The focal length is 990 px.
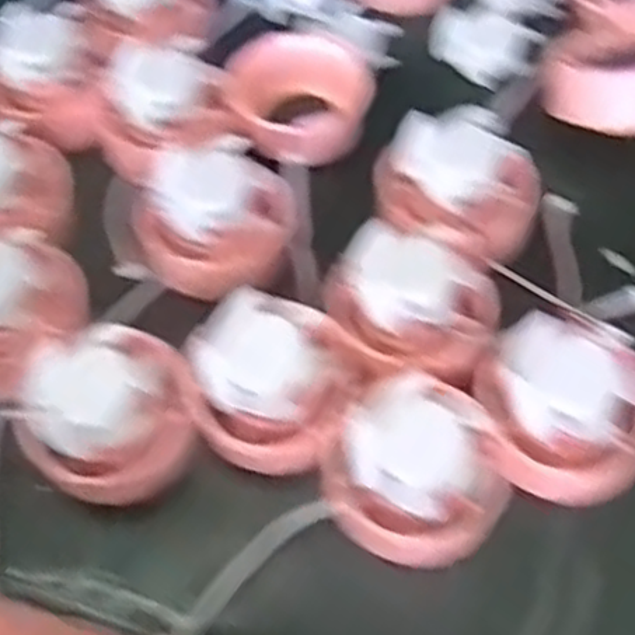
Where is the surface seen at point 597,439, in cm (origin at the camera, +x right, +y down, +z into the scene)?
(8.6, 3.7, 31.0)

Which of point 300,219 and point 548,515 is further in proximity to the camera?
point 300,219

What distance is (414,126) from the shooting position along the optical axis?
0.360 metres

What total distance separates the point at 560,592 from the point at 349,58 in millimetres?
233

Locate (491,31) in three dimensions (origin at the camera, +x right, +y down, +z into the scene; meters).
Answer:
(0.076, -0.124, 0.422)

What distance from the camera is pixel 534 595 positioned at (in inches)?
12.67

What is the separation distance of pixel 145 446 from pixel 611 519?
6.12 inches

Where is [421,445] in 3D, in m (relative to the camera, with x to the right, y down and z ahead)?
(0.031, 0.038, 0.304)

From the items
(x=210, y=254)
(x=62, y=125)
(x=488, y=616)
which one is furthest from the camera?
(x=62, y=125)

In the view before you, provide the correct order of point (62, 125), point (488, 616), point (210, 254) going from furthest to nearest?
1. point (62, 125)
2. point (210, 254)
3. point (488, 616)

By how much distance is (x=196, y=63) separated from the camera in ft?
1.242

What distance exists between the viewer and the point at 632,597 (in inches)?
12.55

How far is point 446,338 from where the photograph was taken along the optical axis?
33.9 cm

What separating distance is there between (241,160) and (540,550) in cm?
16.9

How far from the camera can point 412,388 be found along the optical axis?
1.020 ft

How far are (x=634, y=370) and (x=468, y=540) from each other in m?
0.077

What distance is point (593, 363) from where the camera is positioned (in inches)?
12.28

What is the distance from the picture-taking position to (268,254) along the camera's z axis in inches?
14.34

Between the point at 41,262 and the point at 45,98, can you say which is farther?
the point at 45,98

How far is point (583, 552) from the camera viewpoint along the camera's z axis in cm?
32.9

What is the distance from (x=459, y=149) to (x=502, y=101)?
0.207 feet
